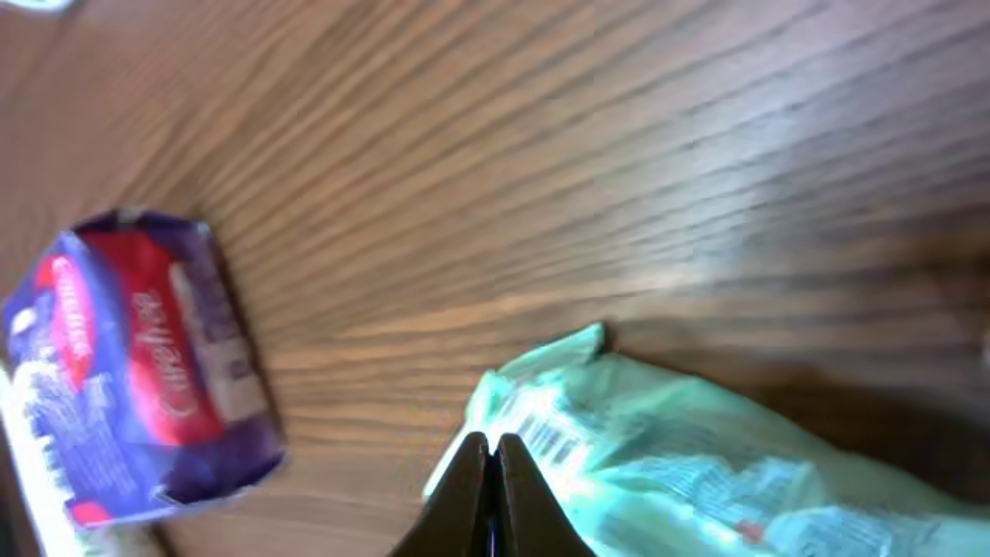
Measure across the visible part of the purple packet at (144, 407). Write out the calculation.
Real span: about 12.4 cm
Endpoints: (80, 222), (182, 513)
Apparent span = sqrt((182 - 80)^2 + (513 - 222)^2) = 308 px
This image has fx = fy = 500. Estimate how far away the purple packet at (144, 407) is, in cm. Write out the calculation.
Depth = focal length * real span / apparent span = 500 * 12.4 / 308 = 20.1 cm
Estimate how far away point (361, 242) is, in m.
0.191
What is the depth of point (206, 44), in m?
0.223
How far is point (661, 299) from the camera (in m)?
0.137
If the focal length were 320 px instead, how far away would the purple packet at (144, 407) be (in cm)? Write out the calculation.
Depth = focal length * real span / apparent span = 320 * 12.4 / 308 = 12.9 cm
